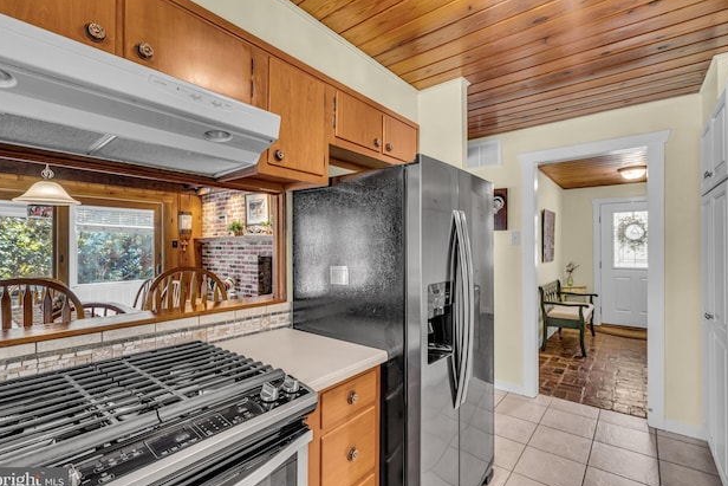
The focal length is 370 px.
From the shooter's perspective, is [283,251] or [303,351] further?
[283,251]

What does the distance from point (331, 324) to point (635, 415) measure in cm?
275

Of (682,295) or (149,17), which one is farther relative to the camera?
(682,295)

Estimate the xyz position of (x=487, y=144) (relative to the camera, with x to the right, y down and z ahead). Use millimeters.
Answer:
(1226, -974, 3633)

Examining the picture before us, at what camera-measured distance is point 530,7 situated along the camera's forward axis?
1.65 metres

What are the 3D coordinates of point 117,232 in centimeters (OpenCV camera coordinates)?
(-246, -11, 368)

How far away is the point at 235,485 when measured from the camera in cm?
94

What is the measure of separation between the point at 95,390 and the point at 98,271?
2.81 m

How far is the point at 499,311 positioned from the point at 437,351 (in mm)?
2051

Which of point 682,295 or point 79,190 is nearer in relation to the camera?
point 682,295

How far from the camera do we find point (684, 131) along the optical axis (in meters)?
2.64

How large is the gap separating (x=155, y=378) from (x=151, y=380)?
1cm

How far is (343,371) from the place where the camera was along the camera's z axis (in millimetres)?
1355

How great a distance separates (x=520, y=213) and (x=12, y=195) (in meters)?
3.71

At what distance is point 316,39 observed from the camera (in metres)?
1.79

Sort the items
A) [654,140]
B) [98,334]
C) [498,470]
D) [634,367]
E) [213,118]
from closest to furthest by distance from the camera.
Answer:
[213,118], [98,334], [498,470], [654,140], [634,367]

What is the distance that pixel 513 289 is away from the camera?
11.1 ft

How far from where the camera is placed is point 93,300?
10.7 ft

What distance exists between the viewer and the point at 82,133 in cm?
107

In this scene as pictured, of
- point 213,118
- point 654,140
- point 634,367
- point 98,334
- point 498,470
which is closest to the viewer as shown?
point 213,118

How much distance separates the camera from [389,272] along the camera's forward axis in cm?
157

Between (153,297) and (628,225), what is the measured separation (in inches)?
266

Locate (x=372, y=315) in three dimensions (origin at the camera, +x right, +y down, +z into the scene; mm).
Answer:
(40, 321, 1637)
